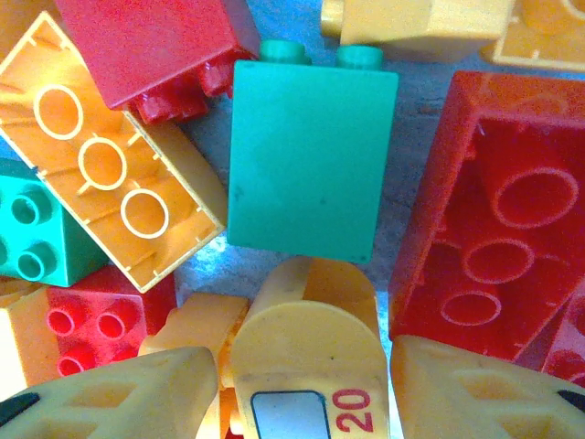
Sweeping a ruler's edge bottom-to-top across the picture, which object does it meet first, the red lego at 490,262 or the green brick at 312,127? the red lego
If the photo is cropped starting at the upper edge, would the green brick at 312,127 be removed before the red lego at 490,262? yes
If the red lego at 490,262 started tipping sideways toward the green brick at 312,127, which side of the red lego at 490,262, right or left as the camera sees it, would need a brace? left
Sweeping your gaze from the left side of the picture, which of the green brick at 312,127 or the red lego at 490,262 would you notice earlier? the green brick
